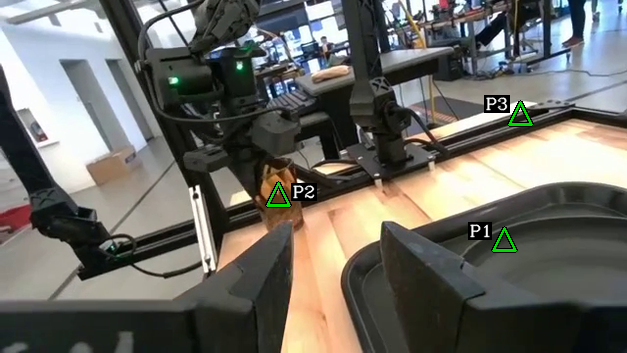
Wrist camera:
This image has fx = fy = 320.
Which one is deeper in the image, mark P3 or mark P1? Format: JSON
{"answer": "mark P3"}

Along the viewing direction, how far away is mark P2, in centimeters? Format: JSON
{"answer_cm": 49.3}

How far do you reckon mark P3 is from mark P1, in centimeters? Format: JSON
{"answer_cm": 44.0}

